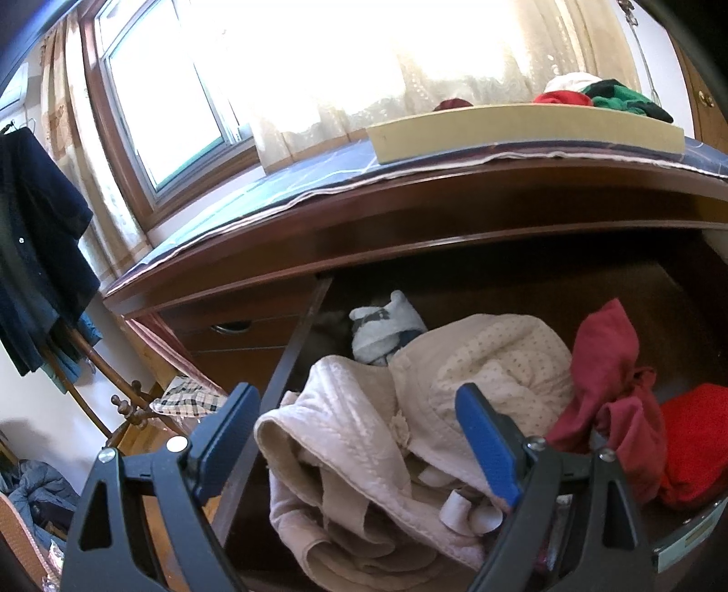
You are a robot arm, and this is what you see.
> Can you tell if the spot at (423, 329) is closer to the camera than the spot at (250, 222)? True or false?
False.
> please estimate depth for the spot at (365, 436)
10 centimeters.
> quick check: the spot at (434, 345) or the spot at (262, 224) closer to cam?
The spot at (434, 345).
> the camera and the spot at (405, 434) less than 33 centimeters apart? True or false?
True.
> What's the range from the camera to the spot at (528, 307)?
24 centimeters.
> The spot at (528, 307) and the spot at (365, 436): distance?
22 centimeters.
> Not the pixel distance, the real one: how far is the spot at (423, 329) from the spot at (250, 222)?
16 centimeters.
